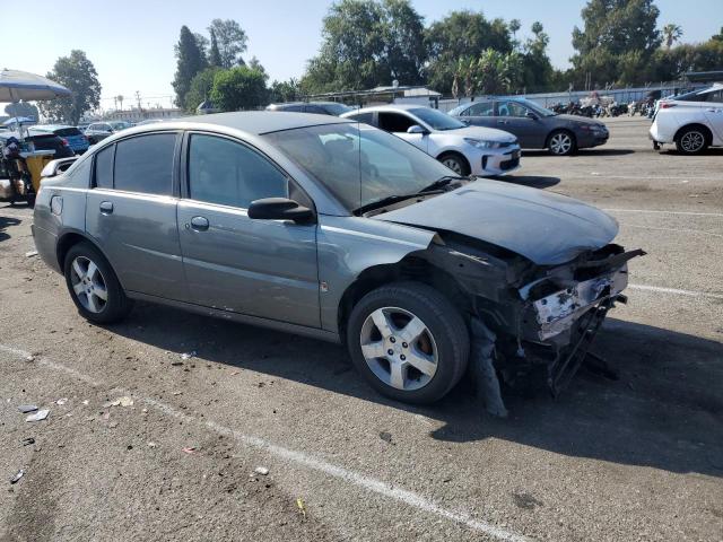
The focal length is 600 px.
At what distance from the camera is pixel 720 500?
105 inches

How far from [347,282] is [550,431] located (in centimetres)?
142

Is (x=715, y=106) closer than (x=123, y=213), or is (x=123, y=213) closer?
(x=123, y=213)

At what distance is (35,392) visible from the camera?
13.4 feet

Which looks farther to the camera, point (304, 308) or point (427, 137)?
point (427, 137)

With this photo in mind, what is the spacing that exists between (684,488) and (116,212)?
4.16 meters

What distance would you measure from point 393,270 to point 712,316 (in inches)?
110

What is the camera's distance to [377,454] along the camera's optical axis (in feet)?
10.4

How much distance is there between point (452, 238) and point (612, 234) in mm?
1096

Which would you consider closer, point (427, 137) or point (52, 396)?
point (52, 396)

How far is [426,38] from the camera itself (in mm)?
79812

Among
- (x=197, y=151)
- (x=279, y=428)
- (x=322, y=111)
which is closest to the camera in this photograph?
(x=279, y=428)

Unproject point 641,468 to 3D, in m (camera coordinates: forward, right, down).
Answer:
(2.92, 1.37, 0.96)

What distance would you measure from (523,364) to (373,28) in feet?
266

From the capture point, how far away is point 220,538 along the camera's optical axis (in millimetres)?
2621

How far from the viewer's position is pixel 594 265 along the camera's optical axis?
3.56 meters

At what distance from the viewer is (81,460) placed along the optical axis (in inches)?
128

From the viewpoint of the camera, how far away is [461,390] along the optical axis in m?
3.77

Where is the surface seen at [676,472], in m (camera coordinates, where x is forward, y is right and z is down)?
(2.87, 1.51, 0.97)

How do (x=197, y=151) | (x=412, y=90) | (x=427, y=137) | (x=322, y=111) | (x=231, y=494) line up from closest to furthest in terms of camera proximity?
(x=231, y=494) → (x=197, y=151) → (x=427, y=137) → (x=322, y=111) → (x=412, y=90)

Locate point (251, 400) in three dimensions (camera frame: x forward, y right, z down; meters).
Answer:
(3.81, -0.70, 0.82)

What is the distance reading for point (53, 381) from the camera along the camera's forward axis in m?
4.24

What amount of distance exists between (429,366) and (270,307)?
1.20 meters
